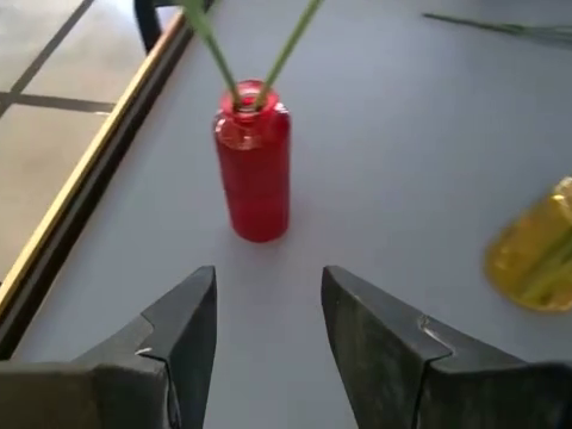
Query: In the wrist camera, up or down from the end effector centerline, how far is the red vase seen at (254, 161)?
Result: 0.2 inches up
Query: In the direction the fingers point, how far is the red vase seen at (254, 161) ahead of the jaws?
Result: 5.9 inches
